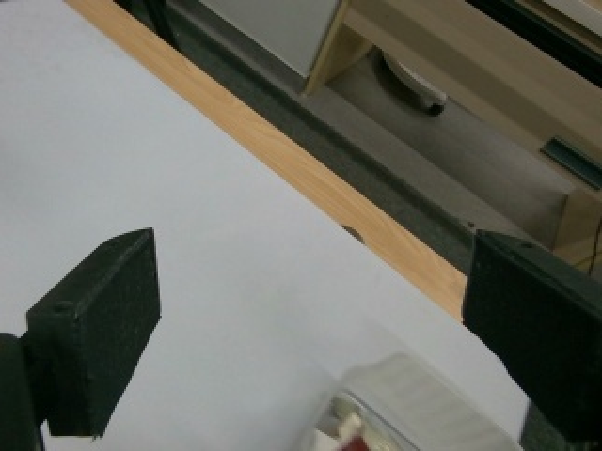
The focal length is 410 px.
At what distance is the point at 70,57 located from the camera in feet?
1.626

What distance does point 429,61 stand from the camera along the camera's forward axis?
1.336m

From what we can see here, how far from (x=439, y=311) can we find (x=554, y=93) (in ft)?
3.397

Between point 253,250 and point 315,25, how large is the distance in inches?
50.24

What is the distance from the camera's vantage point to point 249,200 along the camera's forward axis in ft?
1.528

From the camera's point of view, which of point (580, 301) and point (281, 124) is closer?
point (580, 301)

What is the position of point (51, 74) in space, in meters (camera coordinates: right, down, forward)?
(-0.301, -0.183, 0.471)

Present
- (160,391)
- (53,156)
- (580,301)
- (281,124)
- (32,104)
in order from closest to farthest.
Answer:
(580,301) → (160,391) → (53,156) → (32,104) → (281,124)

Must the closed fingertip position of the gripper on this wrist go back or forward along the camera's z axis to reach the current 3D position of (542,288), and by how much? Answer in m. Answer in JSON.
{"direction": "back", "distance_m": 0.035}

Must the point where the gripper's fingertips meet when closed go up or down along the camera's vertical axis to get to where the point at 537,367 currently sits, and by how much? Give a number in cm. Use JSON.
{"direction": "down", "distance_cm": 1.9}

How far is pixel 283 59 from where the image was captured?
162.3 cm

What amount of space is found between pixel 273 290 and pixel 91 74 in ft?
1.166

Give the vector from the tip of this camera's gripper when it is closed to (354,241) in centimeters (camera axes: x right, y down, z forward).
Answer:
(6.0, 1.0, 37.2)

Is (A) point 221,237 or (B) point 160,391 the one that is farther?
(A) point 221,237

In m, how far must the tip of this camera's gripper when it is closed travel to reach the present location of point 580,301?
0.062

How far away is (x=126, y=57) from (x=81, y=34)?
68mm

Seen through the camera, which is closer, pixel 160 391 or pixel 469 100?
pixel 160 391

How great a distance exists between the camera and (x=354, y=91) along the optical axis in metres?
1.784

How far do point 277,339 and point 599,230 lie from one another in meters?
1.302

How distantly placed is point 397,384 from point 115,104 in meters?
0.433

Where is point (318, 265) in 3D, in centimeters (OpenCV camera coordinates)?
(1.9, 4.4, 44.8)

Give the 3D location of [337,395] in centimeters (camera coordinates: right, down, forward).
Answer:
(2.9, 13.8, 33.2)

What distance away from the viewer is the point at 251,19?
1.585 m

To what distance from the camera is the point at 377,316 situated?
0.437m

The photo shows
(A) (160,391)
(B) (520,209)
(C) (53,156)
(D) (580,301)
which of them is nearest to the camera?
(D) (580,301)

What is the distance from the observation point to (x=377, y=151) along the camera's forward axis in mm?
1605

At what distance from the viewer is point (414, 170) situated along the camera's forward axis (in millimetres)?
1617
